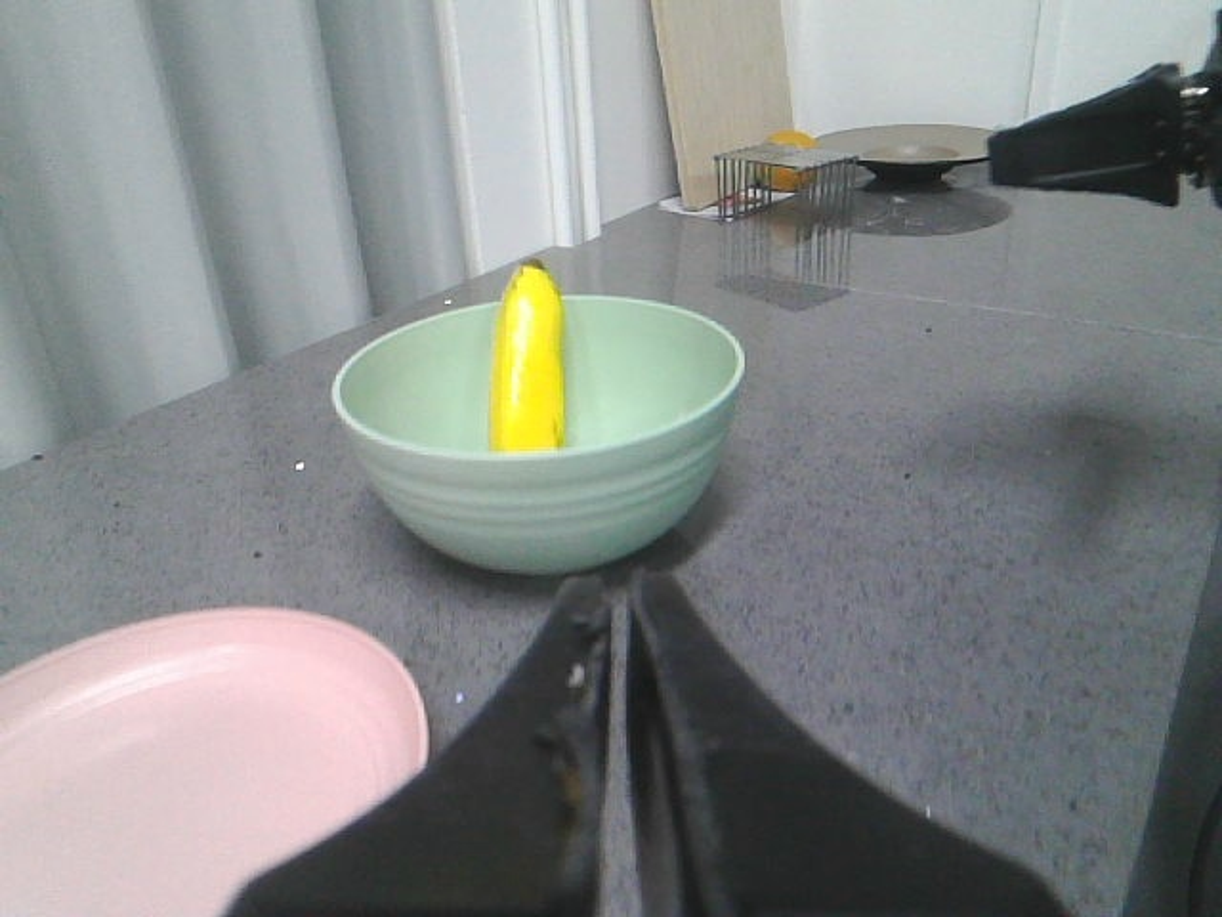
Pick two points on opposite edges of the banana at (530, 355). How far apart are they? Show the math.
True size ≈ 3.7 cm
Edge pixels: (493, 355), (562, 355)
Size in pixels = 562 - 493 = 69 px
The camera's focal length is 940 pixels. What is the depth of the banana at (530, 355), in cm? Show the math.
Distance from the camera = focal length × true size / size in pixels = 940 × 3.7 / 69 = 50.4 cm
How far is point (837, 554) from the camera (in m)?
0.468
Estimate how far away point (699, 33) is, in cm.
104.0
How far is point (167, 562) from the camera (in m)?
0.483
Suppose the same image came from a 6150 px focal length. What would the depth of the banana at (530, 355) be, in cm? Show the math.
Distance from the camera = focal length × true size / size in pixels = 6150 × 3.7 / 69 = 329.8 cm
